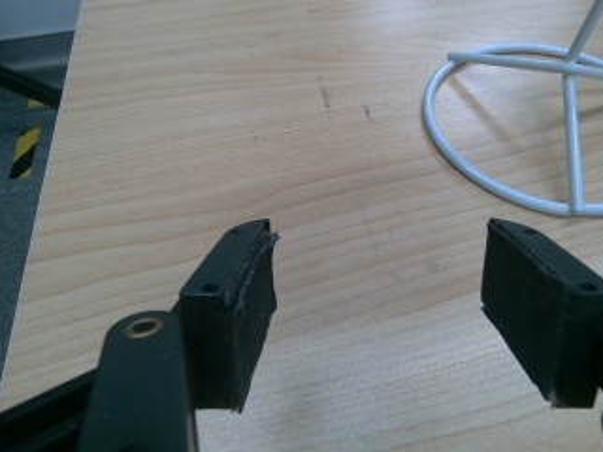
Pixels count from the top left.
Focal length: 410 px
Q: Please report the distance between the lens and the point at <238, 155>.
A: About 0.215 meters.
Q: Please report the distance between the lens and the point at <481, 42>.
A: About 0.260 meters.
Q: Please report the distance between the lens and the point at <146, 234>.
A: About 0.190 meters.
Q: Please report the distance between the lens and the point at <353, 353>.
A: About 0.151 meters.
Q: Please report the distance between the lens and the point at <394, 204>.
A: About 0.188 meters.
